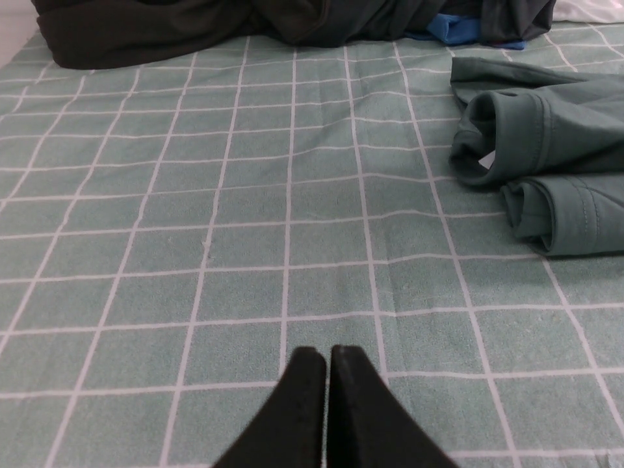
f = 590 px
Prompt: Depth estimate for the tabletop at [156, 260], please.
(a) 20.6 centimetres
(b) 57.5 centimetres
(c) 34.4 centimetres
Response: (c)

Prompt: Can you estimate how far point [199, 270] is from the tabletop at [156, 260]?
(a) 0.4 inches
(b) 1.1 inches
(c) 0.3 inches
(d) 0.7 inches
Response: (b)

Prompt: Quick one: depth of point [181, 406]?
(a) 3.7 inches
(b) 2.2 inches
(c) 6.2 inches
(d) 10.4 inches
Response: (d)

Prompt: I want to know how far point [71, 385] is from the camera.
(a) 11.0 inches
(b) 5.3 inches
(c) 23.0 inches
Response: (a)

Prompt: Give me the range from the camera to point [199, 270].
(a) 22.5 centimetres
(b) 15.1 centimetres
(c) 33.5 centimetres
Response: (c)

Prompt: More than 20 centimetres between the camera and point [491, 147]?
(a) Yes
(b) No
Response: (a)

